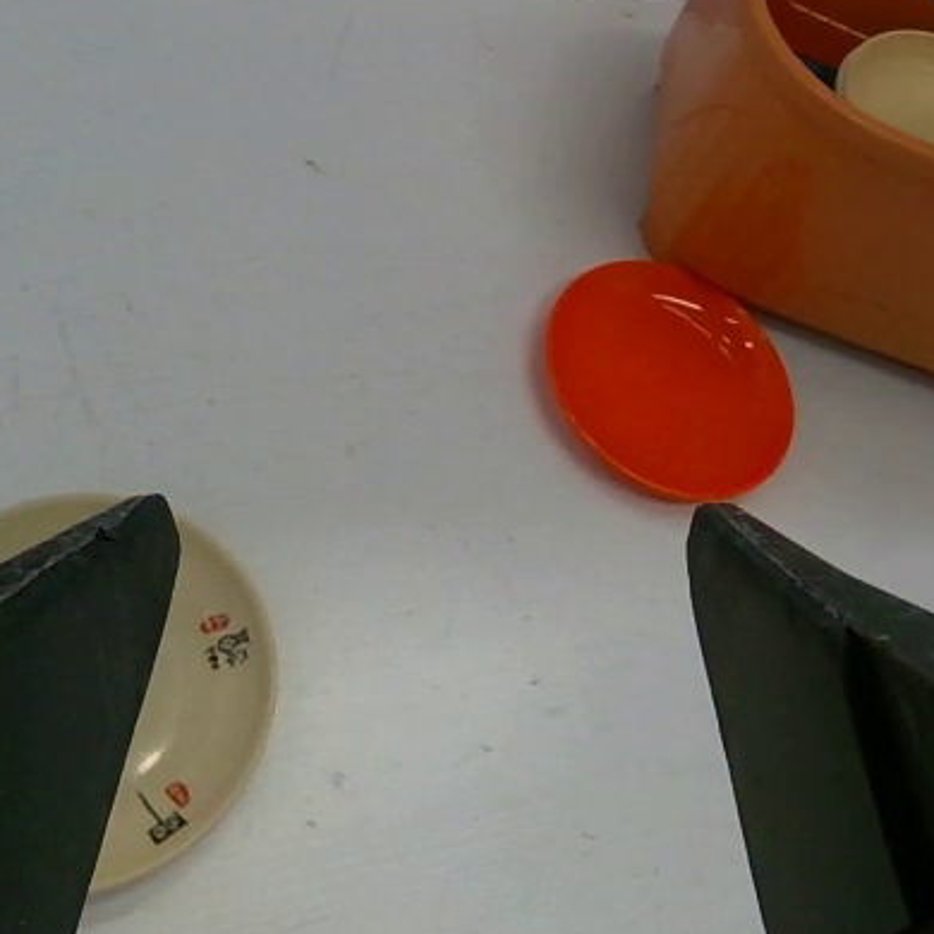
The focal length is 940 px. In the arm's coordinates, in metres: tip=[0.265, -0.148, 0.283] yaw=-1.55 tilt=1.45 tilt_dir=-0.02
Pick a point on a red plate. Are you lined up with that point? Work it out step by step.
Red plate: pixel (671, 379)
Where the gripper would land if lowered vertically: (236, 796)
Gap right in the picture: about 0.208 m
Gap up in the picture: about 0.231 m
Picture right, in the arm's axes = (cos(yaw), sin(yaw)) = (cos(-1.55), sin(-1.55)) = (0.021, -1.000)
Picture up, in the arm's axes = (-sin(yaw), cos(yaw)) = (1.000, 0.021)
Move = gap right * picture right + gap up * picture up = 0.208 * (0.021, -1.000) + 0.231 * (1.000, 0.021) = (0.235, -0.203) m
Goal = tip + move = (0.265, -0.148) + (0.235, -0.203) = (0.500, -0.351) m
Distance to move = sqrt(0.235^2 + (-0.203)^2) = 0.311 m
Lined up (within 0.02 m)? 0.311 >= 0.02, so no
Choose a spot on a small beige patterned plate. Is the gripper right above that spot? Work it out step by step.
Small beige patterned plate: pixel (204, 683)
Where the gripper would land if lowered vertically: (236, 796)
Gap right in the picture: about -0.017 m
Gap up in the picture: about 0.043 m
Picture right, in the arm's axes = (cos(yaw), sin(yaw)) = (cos(-1.55), sin(-1.55)) = (0.021, -1.000)
Picture up, in the arm's axes = (-sin(yaw), cos(yaw)) = (1.000, 0.021)
Move = gap right * picture right + gap up * picture up = -0.017 * (0.021, -1.000) + 0.043 * (1.000, 0.021) = (0.043, 0.018) m
Goal = tip + move = (0.265, -0.148) + (0.043, 0.018) = (0.308, -0.130) m
Distance to move = sqrt(0.043^2 + 0.018^2) = 0.047 m
Lined up (within 0.02 m)? 0.047 >= 0.02, so no
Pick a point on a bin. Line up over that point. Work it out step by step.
Bin: pixel (863, 240)
Where the gripper would land if lowered vertically: (236, 796)
Gap right in the picture: about 0.272 m
Gap up in the picture: about 0.271 m
Picture right, in the arm's axes = (cos(yaw), sin(yaw)) = (cos(-1.55), sin(-1.55)) = (0.021, -1.000)
Picture up, in the arm's axes = (-sin(yaw), cos(yaw)) = (1.000, 0.021)
Move = gap right * picture right + gap up * picture up = 0.272 * (0.021, -1.000) + 0.271 * (1.000, 0.021) = (0.277, -0.266) m
Goal = tip + move = (0.265, -0.148) + (0.277, -0.266) = (0.542, -0.414) m
Distance to move = sqrt(0.277^2 + (-0.266)^2) = 0.384 m
Lined up before the move (within 0.02 m)? 0.384 >= 0.02, so no
